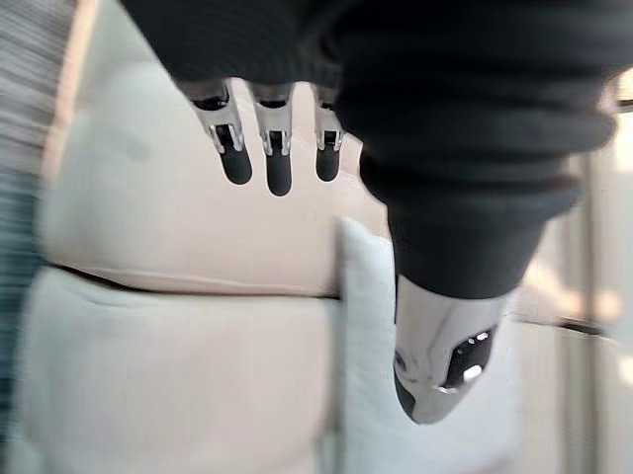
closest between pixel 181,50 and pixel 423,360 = Pixel 181,50.
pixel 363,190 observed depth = 51.3 cm.
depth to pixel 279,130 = 15.0 cm.
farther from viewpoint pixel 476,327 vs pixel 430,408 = Pixel 430,408.
